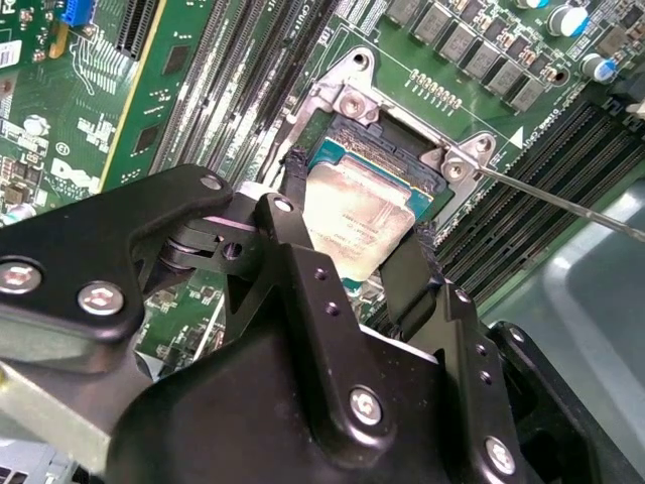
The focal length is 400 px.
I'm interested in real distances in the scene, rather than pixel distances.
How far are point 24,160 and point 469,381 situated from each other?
0.180 meters

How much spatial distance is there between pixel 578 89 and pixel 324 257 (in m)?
0.116

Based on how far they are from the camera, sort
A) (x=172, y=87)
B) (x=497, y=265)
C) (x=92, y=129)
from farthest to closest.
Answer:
1. (x=497, y=265)
2. (x=92, y=129)
3. (x=172, y=87)

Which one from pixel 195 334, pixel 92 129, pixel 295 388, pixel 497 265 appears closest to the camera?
pixel 295 388

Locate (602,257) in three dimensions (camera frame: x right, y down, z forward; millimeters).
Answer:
(115, 7, 162)

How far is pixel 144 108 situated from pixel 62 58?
0.045 m

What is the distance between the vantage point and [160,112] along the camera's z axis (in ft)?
0.439

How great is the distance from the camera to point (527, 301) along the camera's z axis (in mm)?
181

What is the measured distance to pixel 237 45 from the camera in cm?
13.3

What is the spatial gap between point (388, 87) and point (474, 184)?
51 mm

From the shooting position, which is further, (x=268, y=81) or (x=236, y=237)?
(x=268, y=81)

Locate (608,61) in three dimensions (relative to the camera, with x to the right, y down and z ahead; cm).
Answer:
(9.3, -5.8, 12.8)

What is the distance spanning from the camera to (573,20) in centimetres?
12.0

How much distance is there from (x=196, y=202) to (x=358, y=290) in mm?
109

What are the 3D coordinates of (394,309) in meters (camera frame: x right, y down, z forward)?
(0.026, 0.024, 0.140)

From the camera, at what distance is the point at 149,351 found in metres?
0.222

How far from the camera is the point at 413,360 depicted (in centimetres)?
8.8

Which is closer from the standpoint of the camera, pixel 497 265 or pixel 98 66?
pixel 98 66

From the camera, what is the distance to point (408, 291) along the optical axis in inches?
5.36

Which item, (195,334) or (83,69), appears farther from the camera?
(195,334)

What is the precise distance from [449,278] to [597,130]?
0.082 meters

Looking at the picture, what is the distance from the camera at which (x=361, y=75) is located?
0.136 meters

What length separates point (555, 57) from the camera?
0.133 metres
